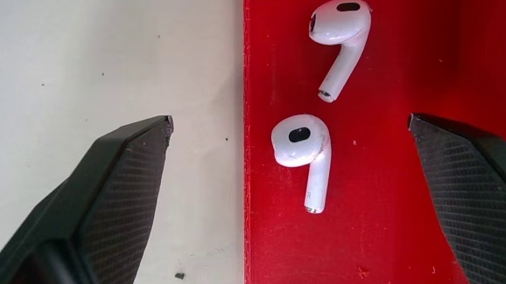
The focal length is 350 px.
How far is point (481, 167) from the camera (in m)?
0.07
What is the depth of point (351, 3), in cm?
11.2
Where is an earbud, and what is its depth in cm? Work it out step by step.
Location: (300, 137)
Edges: (296, 115), (313, 212)
Span in the image = √((313 - 296)² + (212 - 115)²) = 98 px
Physical span ≈ 3.5 cm
Distance from the camera = focal length × physical span / span in the image = 350 × 3.5 / 98 = 12.5 cm
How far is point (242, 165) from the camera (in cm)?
12.4
